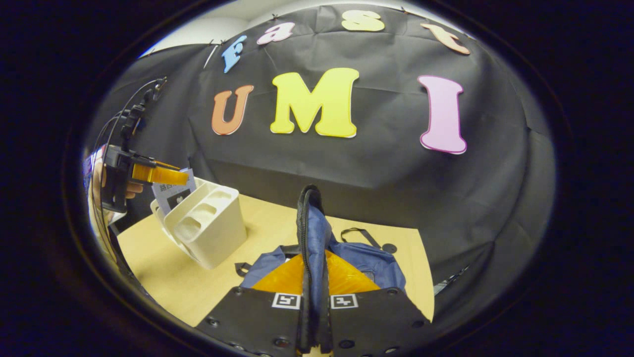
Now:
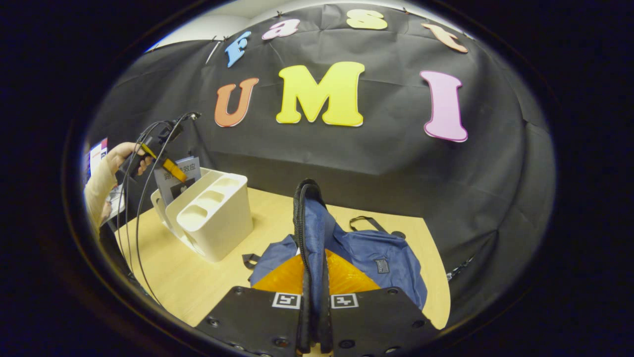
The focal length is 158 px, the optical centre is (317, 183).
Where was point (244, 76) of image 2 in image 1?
[240, 83]
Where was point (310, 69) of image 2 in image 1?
[304, 76]
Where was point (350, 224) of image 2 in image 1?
[342, 235]
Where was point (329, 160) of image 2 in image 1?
[321, 171]
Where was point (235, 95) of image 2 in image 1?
[231, 102]
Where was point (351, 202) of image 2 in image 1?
[344, 213]
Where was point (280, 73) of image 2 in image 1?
[274, 81]
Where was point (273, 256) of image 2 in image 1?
[263, 265]
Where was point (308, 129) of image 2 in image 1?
[302, 139]
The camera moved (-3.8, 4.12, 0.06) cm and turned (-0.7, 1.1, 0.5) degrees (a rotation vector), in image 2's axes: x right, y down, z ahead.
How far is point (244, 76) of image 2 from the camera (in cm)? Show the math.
Match in image 1: (240, 83)
Lens distortion: too large to triangulate
Depth by eye ≈ 57.9 cm
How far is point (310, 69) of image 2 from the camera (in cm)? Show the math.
Match in image 1: (304, 76)
Lens distortion: too large to triangulate
Depth by eye ≈ 47.9 cm
